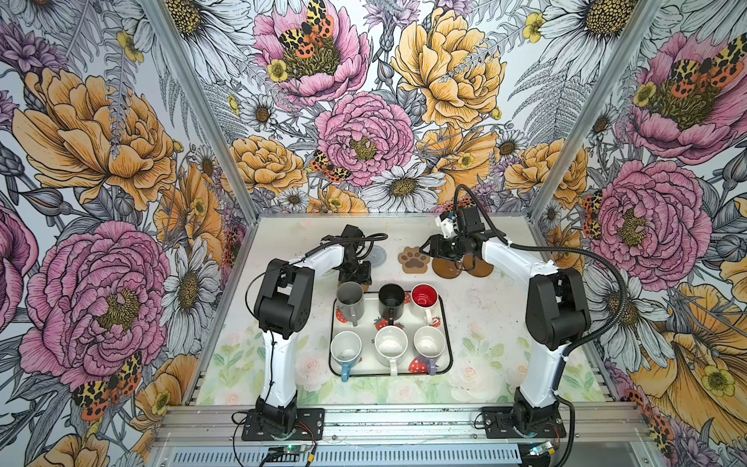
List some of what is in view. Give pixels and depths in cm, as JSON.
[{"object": "black mug", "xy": [391, 296], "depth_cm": 93.6}]
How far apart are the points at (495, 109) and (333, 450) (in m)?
1.076
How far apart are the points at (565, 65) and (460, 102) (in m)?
0.304
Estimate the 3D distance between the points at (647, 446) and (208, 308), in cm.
127.8
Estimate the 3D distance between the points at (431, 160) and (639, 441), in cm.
98.9
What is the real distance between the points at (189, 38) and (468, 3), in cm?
74.7
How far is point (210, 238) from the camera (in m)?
0.981
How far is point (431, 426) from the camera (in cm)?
76.3
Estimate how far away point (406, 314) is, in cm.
95.5
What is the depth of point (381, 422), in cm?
76.6
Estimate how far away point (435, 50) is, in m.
0.832
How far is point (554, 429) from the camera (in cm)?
73.6
